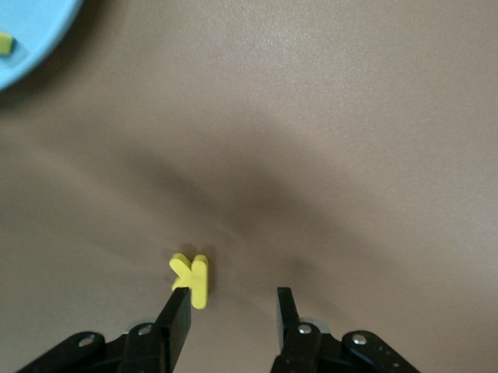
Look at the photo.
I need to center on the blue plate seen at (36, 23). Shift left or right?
Left, I think.
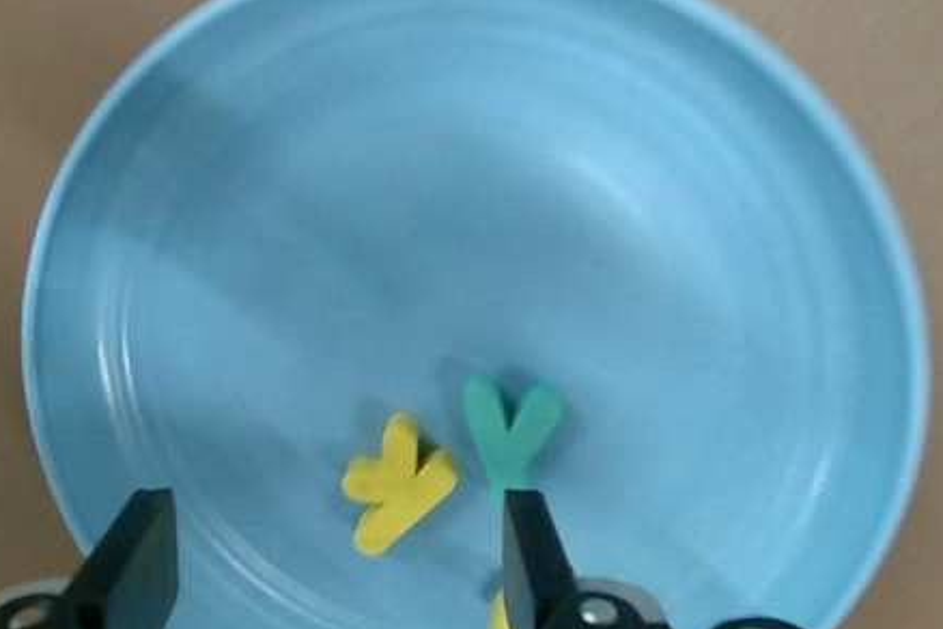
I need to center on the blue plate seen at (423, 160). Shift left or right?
Right, I think.
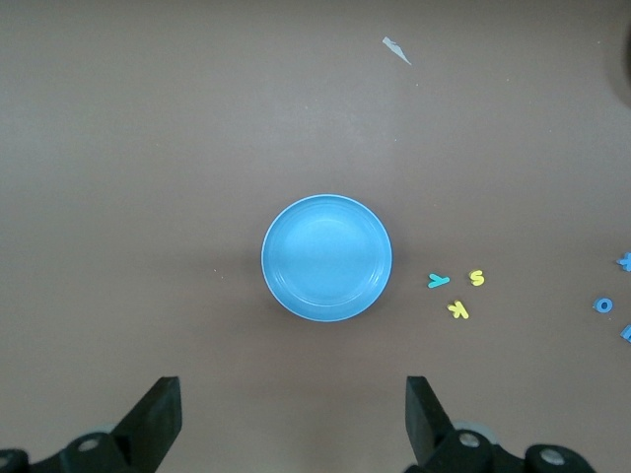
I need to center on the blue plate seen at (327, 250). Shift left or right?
Right, I think.
